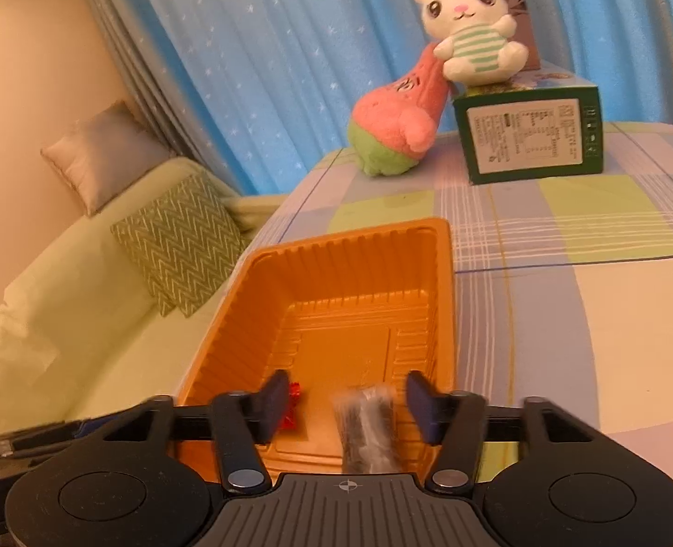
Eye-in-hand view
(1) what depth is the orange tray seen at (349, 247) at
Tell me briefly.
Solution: Maybe 13.6 inches.
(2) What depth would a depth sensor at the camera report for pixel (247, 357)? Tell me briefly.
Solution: 12.8 inches.
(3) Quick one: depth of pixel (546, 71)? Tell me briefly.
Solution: 15.7 inches or so.
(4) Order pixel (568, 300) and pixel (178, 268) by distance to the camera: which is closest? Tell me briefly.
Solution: Pixel (568, 300).
